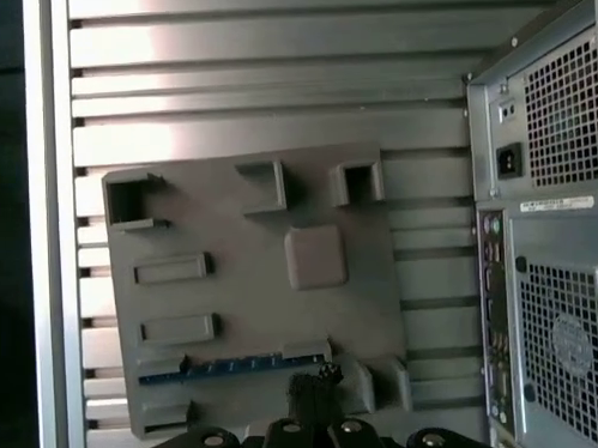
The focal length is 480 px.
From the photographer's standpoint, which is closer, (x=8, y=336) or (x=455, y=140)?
(x=455, y=140)

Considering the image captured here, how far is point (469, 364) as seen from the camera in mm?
380

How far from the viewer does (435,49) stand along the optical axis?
379 mm

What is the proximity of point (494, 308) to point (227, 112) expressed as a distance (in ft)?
0.816

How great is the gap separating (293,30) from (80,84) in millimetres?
174

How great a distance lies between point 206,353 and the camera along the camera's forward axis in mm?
363

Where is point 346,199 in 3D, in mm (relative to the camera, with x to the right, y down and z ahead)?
(33, -17, 331)

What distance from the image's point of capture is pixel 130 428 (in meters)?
0.369

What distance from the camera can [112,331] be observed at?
36.7cm

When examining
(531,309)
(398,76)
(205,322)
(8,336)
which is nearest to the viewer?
(531,309)

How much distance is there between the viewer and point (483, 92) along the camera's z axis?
1.209 ft

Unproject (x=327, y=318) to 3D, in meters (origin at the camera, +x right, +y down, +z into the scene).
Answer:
(0.022, 0.072, 0.368)

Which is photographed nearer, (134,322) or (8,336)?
(134,322)

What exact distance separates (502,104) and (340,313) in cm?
19.5

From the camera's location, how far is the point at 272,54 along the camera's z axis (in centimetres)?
37.3

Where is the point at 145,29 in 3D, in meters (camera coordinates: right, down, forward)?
(-0.123, -0.156, 0.369)

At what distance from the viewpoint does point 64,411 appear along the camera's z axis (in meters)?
0.366

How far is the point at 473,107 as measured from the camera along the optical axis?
0.370 m

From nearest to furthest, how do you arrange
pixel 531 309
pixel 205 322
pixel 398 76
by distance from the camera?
pixel 531 309, pixel 205 322, pixel 398 76

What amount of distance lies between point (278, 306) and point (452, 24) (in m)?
0.264

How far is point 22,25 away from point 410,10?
3.844 ft

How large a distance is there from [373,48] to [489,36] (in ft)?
0.311

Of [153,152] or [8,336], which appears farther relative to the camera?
[8,336]
